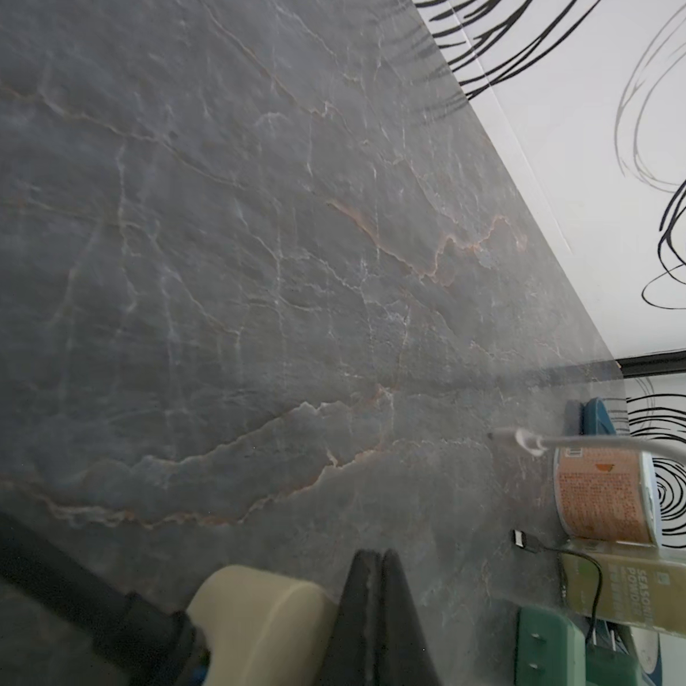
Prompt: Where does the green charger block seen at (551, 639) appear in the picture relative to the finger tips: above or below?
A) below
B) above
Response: A

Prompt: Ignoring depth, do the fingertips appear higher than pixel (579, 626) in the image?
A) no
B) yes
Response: B

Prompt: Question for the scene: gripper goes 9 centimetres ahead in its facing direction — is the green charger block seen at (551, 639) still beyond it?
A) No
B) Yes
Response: A

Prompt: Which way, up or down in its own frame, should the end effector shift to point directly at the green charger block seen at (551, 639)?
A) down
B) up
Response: A

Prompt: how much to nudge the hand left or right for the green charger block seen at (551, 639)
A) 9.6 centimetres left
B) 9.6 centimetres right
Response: B

